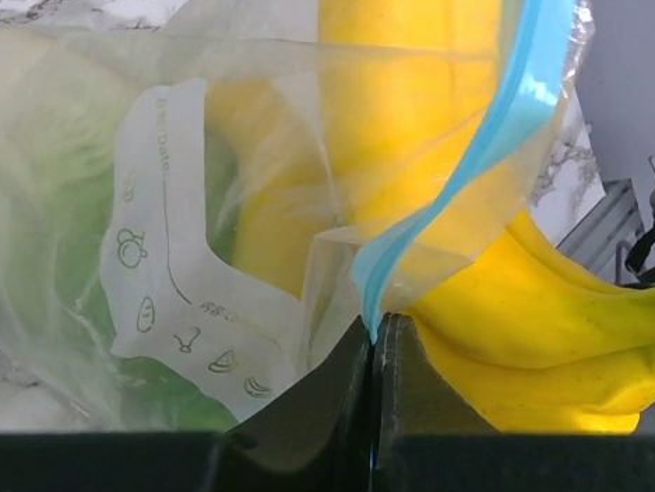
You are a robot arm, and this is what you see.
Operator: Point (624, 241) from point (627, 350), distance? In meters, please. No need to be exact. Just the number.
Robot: 0.64
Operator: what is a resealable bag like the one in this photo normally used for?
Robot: storing food and keeping it fresh
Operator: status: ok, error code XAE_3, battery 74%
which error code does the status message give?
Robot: error code XAE_3
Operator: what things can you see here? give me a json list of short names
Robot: ["clear plastic bag", "blue zip seal", "yellow bananas", "green item inside the bag", "white printed label", "dark gripper fingers", "marble-patterned surface"]
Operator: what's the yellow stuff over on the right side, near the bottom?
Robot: it's a bunch of bananas.
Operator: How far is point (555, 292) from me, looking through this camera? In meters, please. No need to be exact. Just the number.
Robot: 0.13
